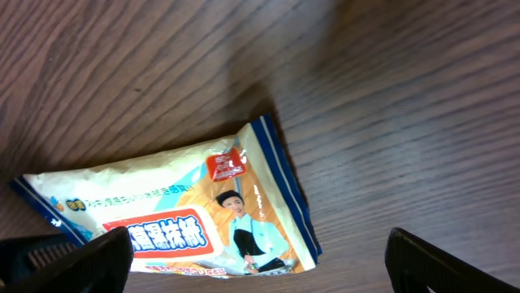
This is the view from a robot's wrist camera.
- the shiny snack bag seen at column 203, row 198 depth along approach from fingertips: 7.5 cm
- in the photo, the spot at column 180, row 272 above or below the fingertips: below
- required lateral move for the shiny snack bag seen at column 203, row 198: left
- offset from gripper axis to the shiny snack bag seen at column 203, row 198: 3.7 cm left / 3.6 cm down
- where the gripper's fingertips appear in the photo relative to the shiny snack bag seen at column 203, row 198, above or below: below
